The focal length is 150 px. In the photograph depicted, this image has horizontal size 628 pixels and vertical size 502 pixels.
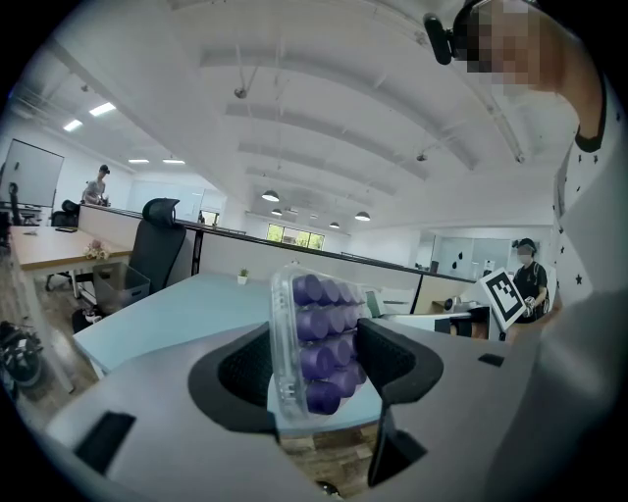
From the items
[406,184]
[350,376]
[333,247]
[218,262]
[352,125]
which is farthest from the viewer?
[333,247]

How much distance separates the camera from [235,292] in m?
0.619

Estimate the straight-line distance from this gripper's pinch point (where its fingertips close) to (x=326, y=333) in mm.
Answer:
32

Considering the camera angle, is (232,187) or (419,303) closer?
(419,303)

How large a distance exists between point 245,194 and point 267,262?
18.499 ft

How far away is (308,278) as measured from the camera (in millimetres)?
85

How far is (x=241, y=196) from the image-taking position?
203.88 inches

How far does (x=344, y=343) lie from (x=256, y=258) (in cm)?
87.2

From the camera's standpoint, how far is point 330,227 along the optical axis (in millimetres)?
6454

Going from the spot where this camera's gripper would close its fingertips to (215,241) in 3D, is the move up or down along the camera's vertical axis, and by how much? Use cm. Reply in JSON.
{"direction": "up", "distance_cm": 9.9}

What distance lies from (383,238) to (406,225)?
3.619 feet

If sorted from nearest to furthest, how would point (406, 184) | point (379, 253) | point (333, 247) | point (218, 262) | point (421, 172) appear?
point (218, 262), point (421, 172), point (406, 184), point (379, 253), point (333, 247)

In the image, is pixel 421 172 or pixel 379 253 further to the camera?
pixel 379 253

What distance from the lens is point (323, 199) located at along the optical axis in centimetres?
591.9

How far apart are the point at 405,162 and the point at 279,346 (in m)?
4.593

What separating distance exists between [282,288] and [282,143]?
4.472 metres

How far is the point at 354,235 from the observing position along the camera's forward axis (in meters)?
6.307

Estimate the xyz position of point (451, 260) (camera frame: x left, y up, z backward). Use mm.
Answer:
(-4614, -381, -3929)

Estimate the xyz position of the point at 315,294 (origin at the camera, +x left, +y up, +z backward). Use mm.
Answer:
(0, -27, -84)

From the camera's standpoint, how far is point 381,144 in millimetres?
2908

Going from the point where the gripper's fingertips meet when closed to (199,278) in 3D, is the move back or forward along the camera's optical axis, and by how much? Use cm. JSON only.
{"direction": "forward", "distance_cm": 52.4}

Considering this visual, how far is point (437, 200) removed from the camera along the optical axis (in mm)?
3402

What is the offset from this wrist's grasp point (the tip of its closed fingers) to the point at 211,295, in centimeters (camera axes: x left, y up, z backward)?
(43.0, -13.8, -41.1)

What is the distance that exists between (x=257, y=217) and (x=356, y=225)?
4.266 meters

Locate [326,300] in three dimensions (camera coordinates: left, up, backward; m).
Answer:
(-0.007, -0.033, -0.091)

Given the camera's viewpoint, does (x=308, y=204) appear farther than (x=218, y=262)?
Yes

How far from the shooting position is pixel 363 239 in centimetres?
592.3
